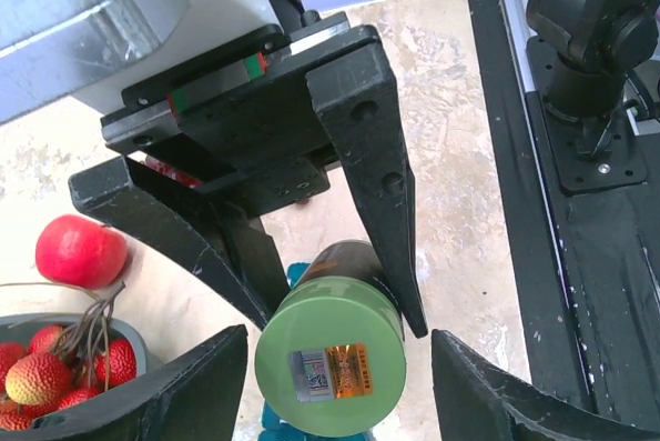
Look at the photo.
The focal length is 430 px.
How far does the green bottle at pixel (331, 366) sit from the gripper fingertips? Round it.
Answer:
roughly 1 cm
